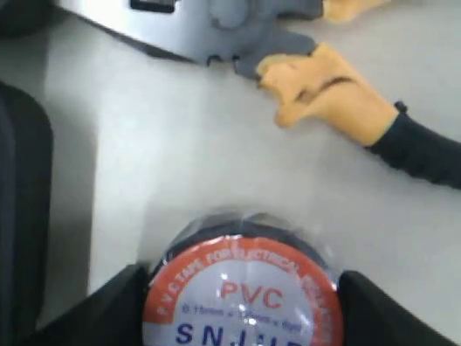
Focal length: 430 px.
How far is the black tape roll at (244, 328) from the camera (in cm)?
10.4
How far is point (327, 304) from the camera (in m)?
0.104
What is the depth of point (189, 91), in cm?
11.5
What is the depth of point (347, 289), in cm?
10.8
